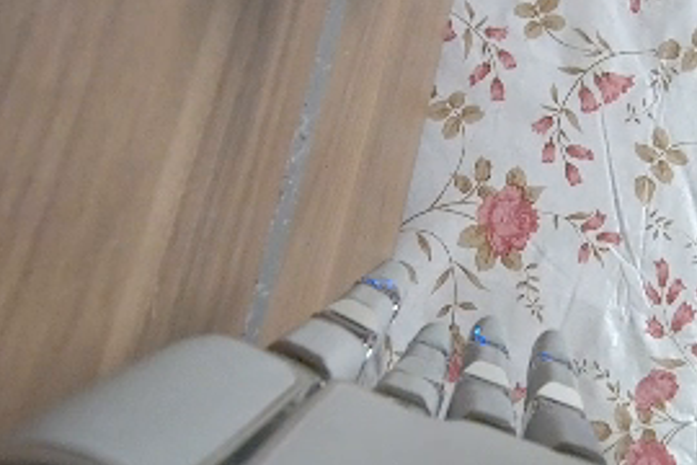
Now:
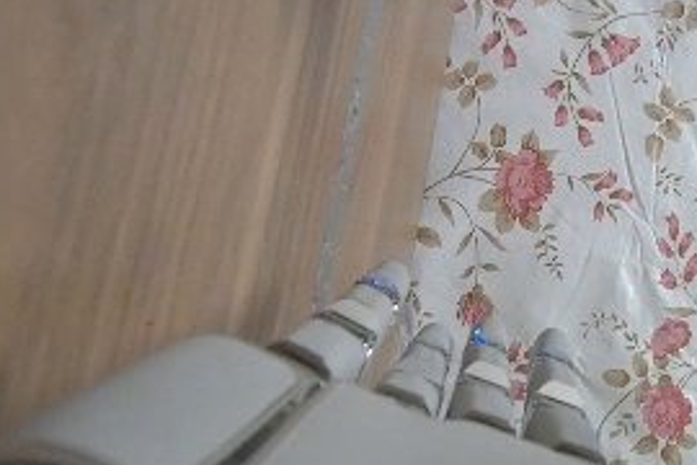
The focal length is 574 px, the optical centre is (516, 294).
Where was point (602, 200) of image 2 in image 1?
[588, 241]
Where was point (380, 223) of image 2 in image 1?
[340, 258]
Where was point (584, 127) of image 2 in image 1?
[573, 165]
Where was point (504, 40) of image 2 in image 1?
[494, 72]
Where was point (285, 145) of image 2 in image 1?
[193, 174]
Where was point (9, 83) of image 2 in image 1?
out of view
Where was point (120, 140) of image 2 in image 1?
out of view
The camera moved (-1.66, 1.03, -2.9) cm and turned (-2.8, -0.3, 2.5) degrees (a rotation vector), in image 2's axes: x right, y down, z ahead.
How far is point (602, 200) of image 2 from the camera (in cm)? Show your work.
Same point in image 1: (588, 241)
Lens distortion: small, but non-square pixels can throw off triangulation
Estimated depth ≈ 55.9 cm
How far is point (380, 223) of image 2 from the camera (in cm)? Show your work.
Same point in image 1: (340, 258)
Lens distortion: small
With the camera's turn undone = (340, 258) rotated by (2.8, 0.3, -2.5) degrees = (341, 238)
Parallax in x = 341 − 380 = -39 px
Pixels from centre = 341 − 516 = -175 px
Depth = (focal length × move right − pixels from centre × move ahead) / parallax = (574 × (-1.66) − (-175) × (-2.9)) / (-39) = (-952.84 − 507.5) / (-39) = -1460.34 / (-39) = 37.4 cm
